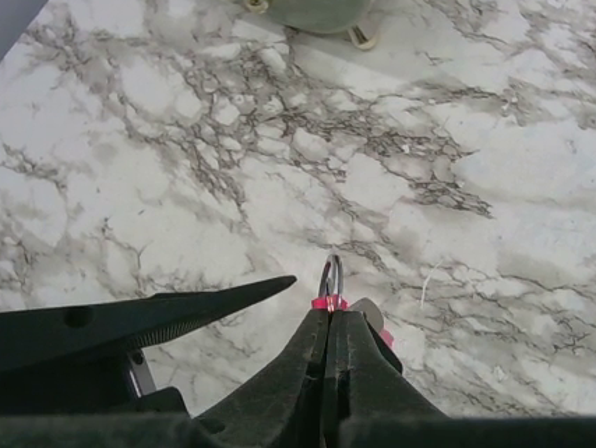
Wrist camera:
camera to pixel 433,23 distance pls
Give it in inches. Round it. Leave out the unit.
19

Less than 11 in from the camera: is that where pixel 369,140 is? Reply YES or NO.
NO

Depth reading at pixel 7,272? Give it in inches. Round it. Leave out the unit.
21

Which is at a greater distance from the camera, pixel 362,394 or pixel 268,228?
pixel 268,228

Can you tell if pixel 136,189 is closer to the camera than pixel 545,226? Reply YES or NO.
NO

